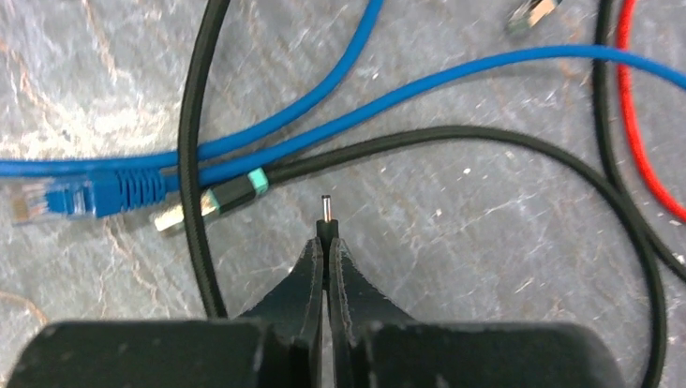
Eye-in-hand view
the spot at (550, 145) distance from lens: 21 cm
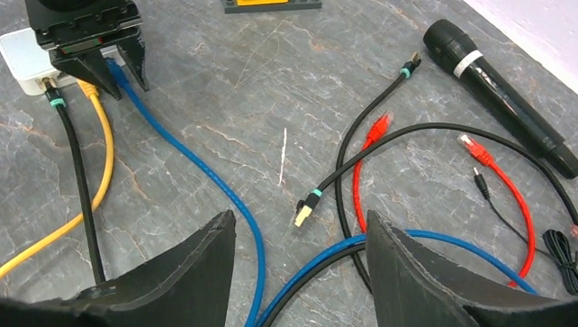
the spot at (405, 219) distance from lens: 36 cm
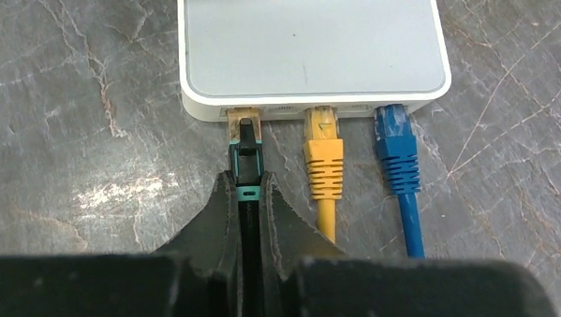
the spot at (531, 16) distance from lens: 20 cm
